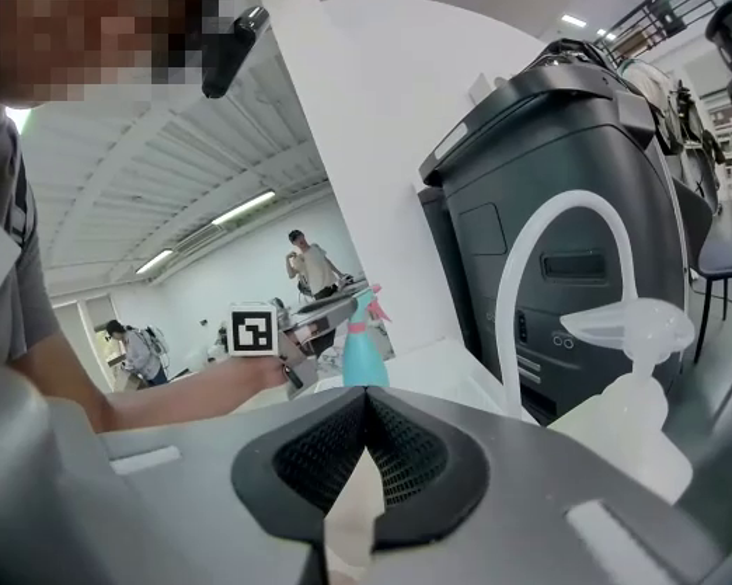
Of point (412, 355) and point (532, 317), the one sitting further away is point (412, 355).
The distance from the camera to point (432, 272) is 649 mm.
From the lens, point (267, 327) is about 254 mm away.
Checking point (543, 191) against point (341, 156), the farther from the camera turns out to be point (341, 156).
